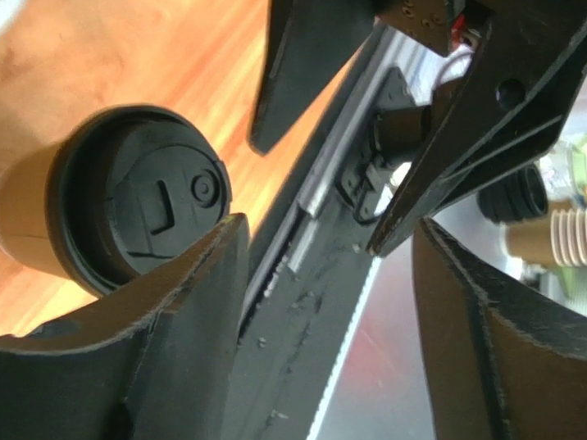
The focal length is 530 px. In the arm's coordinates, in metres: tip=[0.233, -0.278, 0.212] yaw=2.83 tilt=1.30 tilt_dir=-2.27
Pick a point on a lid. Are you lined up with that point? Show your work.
Lid: at (140, 170)
Going straight down, the gripper lands at: (118, 242)
Error right in the picture ≈ 0.006 m
Error up in the picture ≈ 0.030 m
Picture right, in the arm's axes = (cos(yaw), sin(yaw)) = (cos(2.83), sin(2.83)) = (-0.952, 0.307)
Picture up, in the arm's axes = (-sin(yaw), cos(yaw)) = (-0.307, -0.952)
Move = error right × picture right + error up × picture up = 0.006 × (-0.952, 0.307) + 0.030 × (-0.307, -0.952) = (-0.015, -0.027) m
New position = tip + move = (0.233, -0.278) + (-0.015, -0.027) = (0.218, -0.305) m
Distance to move = √((-0.015)² + (-0.027)²) = 0.031 m
Lined up (within 0.02 m)? 0.031 ≥ 0.02, so no
